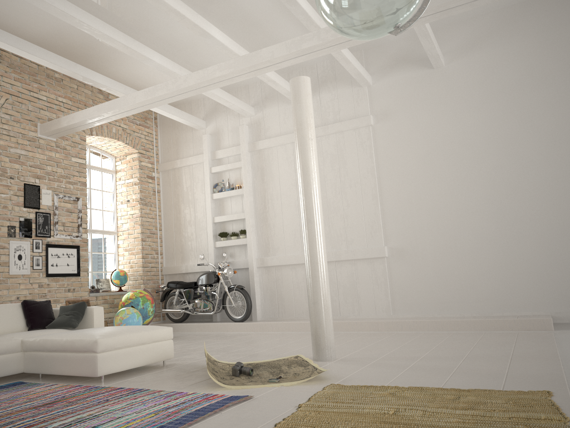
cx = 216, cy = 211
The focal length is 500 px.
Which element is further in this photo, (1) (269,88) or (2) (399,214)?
(1) (269,88)

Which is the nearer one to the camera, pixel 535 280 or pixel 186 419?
pixel 186 419

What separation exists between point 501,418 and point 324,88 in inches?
280

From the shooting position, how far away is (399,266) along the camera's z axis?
8.02 metres

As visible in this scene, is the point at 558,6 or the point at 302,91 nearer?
the point at 302,91

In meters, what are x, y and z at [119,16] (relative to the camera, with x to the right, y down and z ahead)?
(-1.41, -2.82, 7.20)

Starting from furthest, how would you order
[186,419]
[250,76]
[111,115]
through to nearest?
[111,115], [250,76], [186,419]

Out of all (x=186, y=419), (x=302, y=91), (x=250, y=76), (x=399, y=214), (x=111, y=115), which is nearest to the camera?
(x=186, y=419)

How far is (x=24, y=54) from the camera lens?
6.75 m

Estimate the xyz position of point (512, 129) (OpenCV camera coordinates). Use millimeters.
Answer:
(4386, -1219, 7345)

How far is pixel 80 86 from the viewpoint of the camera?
9194mm

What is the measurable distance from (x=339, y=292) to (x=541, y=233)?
3080 mm

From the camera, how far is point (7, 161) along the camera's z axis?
7.67 metres

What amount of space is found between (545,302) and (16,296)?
25.1 feet

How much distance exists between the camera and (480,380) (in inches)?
148

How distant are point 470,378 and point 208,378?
2179 millimetres

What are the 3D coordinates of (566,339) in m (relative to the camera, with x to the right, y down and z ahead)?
(4.12, 1.50, 5.85)

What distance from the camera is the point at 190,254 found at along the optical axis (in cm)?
1024

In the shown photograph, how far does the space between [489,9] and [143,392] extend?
295 inches

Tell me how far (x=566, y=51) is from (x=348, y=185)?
3.60 meters

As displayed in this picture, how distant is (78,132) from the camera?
9.01 meters

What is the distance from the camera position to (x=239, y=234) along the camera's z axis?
9668mm

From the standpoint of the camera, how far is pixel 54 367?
4818 millimetres
